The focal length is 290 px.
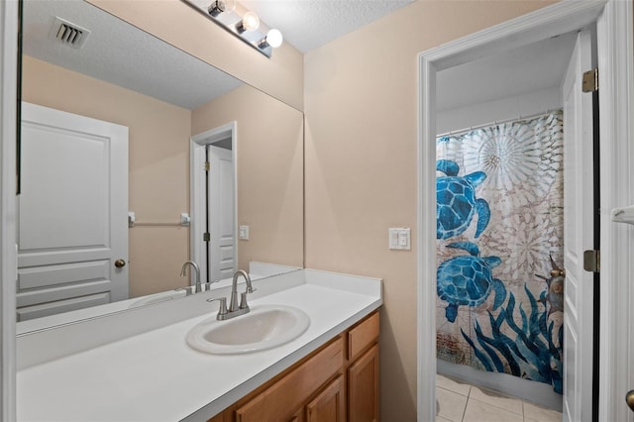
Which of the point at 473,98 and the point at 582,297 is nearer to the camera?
the point at 582,297

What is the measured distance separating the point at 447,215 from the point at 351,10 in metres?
1.64

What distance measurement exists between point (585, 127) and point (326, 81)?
129 centimetres

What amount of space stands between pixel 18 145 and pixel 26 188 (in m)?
0.59

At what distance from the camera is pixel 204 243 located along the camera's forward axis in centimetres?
136

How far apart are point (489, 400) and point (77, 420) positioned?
2387mm

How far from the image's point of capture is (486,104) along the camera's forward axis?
2.31 metres

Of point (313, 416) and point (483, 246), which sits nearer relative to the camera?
point (313, 416)

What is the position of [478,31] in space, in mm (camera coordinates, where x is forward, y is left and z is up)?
(1278, -721, 801)

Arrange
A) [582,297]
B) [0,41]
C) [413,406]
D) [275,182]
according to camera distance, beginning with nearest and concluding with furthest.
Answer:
[0,41]
[582,297]
[413,406]
[275,182]

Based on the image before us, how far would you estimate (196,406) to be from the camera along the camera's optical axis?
25.9 inches

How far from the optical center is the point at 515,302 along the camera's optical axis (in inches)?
82.0

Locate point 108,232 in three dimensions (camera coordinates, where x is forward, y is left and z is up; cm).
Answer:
(102, 74, -8)

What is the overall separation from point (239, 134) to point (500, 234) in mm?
1987

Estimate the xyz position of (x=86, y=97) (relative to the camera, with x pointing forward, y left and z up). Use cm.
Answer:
(97, 78, 38)

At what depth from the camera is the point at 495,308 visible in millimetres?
2146

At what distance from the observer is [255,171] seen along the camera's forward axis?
168cm

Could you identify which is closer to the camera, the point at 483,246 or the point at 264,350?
the point at 264,350

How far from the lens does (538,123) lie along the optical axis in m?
2.04

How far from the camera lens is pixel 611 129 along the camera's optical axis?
101 cm

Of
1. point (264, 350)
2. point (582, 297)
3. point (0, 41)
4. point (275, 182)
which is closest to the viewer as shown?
point (0, 41)

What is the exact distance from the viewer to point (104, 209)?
1.01 metres

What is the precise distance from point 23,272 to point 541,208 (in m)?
2.70
